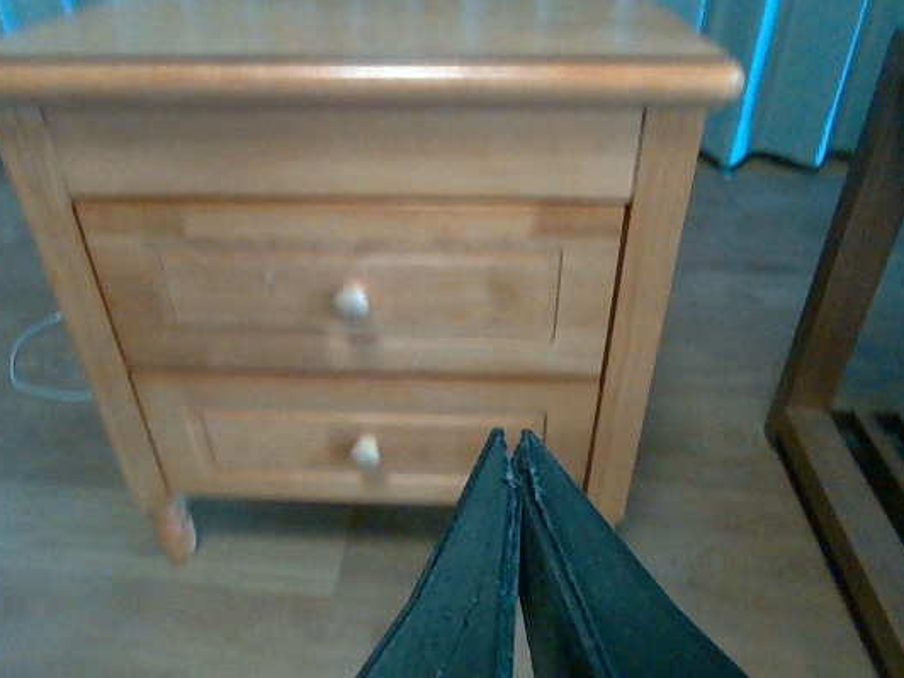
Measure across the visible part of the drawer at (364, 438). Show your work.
Physical size ~ 36.9 cm
Edges: (152, 434), (589, 443)
Size in pixels = sqrt((589 - 152)**2 + (443 - 434)**2) = 437 px
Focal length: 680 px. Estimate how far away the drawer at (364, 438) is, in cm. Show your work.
Distance = focal length * physical size / size in pixels = 680 * 36.9 / 437 = 57.4 cm
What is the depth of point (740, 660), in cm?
60.6
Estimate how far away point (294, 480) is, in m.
0.600
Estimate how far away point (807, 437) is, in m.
0.747
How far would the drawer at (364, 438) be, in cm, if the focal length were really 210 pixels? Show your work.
Distance = focal length * physical size / size in pixels = 210 * 36.9 / 437 = 17.7 cm
